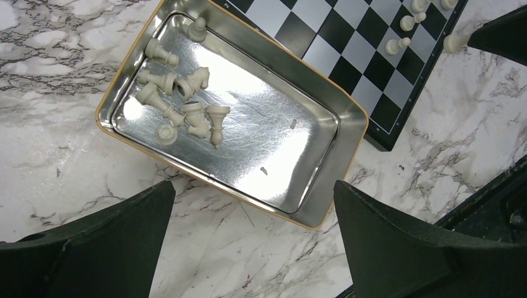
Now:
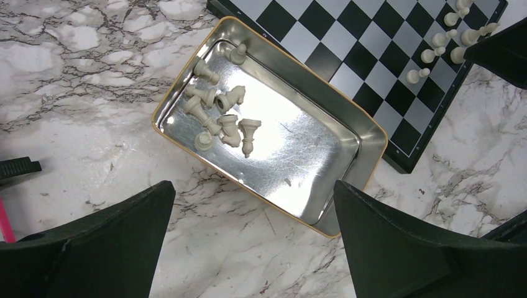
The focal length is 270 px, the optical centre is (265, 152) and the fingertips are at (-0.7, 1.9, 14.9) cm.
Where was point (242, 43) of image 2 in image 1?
[200, 16]
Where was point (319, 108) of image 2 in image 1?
[294, 88]
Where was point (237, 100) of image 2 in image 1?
[201, 85]
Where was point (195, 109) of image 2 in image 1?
[151, 98]
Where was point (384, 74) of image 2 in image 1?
[362, 46]
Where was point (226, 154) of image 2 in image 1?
[193, 147]
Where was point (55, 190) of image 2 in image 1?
out of view
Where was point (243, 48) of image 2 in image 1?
[201, 23]
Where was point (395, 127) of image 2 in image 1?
[375, 104]
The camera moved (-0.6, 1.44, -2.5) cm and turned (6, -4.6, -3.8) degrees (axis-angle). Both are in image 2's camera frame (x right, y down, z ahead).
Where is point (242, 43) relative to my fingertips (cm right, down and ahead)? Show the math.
Match in image 1: (200, 16)
Lens distortion: small
Without the rotation = (200, 16) rotated by (-6, 4.6, 3.8) degrees = (233, 48)
Disparity in x = 233 - 242 = -9 px, too small to triangulate
Estimated depth: about 25.3 cm
Right of the camera = (x - centre x) * depth / focal length = (242 - 265) * 25.3 / 270 = -2.2 cm
Down from the camera = (y - centre y) * depth / focal length = (43 - 152) * 25.3 / 270 = -10.2 cm
From the fingertips = (right, down, depth) - fingertips = (-2.2, -10.2, 25.3) - (-0.7, 1.9, 14.9) = (-1.5, -12.1, 10.4) cm
Would the fingertips close on that exact spot? no
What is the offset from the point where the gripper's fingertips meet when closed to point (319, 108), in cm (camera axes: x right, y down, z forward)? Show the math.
Match in image 1: (294, 88)
Lens distortion: small
Without the rotation = (294, 88) rotated by (-6, 4.6, 3.8) degrees = (319, 119)
Disparity in y = 119 - 108 = 11 px
Pixels from centre = 119 - 152 = -33 px
Depth = (focal length * move down - pixels from centre * move ahead) / disparity = (270 * 1.44 - (-33) * (-2.5)) / 11 = (388.8 - 82.5) / 11 = 306.3 / 11 = 27.8 cm
Right of the camera = (x - centre x) * depth / focal length = (319 - 265) * 27.8 / 270 = 5.6 cm
Down from the camera = (y - centre y) * depth / focal length = (108 - 152) * 27.8 / 270 = -4.5 cm
From the fingertips = (right, down, depth) - fingertips = (5.6, -4.5, 27.8) - (-0.7, 1.9, 14.9) = (6.3, -6.4, 12.9) cm
Would the fingertips close on that exact spot? no
